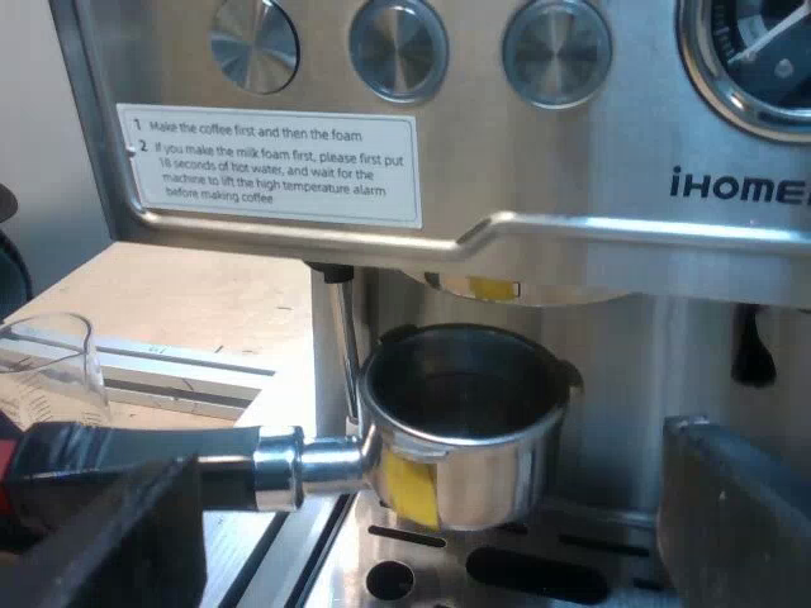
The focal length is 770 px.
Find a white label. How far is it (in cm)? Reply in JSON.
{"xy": [273, 165], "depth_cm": 17.1}
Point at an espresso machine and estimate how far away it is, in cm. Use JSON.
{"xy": [608, 261], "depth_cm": 16.1}
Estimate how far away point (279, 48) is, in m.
0.157
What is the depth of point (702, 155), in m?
0.145
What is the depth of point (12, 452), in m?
0.230
